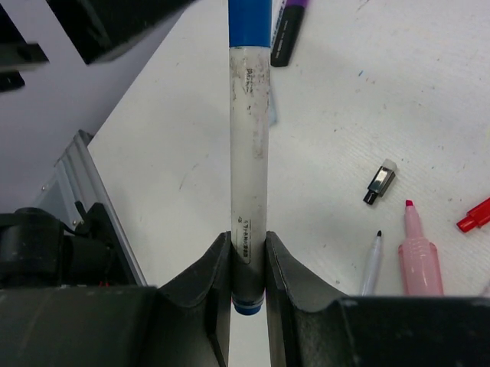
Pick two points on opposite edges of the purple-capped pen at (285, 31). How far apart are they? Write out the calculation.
Real size ≈ 2.5 cm
Endpoints: (278, 29), (297, 35)
Size in pixels = sqrt((297 - 278)^2 + (35 - 29)^2) = 20 px
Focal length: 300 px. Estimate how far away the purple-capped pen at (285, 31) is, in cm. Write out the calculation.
Distance = focal length * real size / size in pixels = 300 * 2.5 / 20 = 37.5 cm
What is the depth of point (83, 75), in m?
0.525
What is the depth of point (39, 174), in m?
0.597
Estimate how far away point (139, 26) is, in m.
0.121
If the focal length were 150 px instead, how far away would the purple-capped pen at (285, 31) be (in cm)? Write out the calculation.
Distance = focal length * real size / size in pixels = 150 * 2.5 / 20 = 18.8 cm
